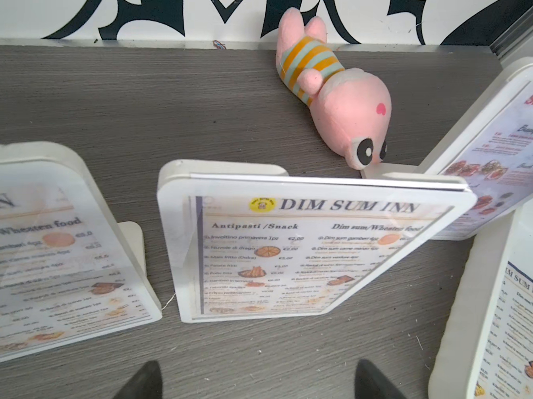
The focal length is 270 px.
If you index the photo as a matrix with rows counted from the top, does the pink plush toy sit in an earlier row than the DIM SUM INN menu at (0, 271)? Yes
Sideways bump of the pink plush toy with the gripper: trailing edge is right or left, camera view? Left
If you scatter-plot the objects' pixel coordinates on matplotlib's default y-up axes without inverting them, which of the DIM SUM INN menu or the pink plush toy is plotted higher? The DIM SUM INN menu
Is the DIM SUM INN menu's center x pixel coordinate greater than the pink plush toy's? No
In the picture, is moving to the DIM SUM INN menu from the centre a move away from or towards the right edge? Away from
